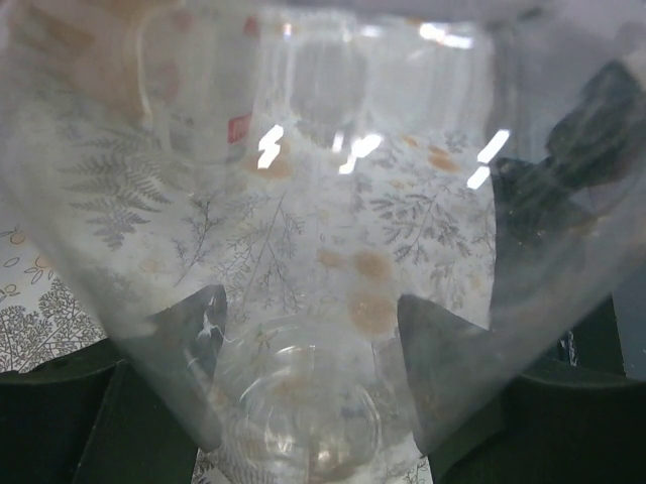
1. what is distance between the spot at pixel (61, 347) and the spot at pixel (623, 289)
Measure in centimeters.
Just about 48.5 centimeters.
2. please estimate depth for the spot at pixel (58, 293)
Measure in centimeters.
Its depth is about 24.3 centimeters.
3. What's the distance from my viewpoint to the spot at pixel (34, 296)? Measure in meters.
Depth: 0.238 meters.
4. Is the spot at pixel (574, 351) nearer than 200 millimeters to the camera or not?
no
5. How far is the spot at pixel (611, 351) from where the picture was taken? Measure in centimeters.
Roughly 34.4 centimeters from the viewpoint.
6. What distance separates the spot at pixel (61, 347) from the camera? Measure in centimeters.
Close to 22.8 centimeters.
